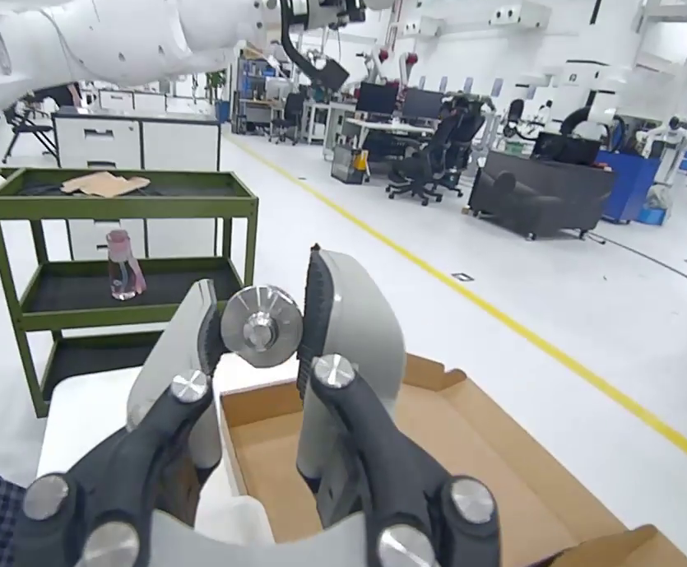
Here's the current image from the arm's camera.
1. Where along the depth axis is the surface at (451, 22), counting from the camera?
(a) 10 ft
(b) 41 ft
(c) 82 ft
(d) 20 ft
(d) 20 ft
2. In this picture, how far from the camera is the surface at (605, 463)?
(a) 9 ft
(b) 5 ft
(b) 5 ft
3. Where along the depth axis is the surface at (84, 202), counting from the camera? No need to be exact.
3 ft
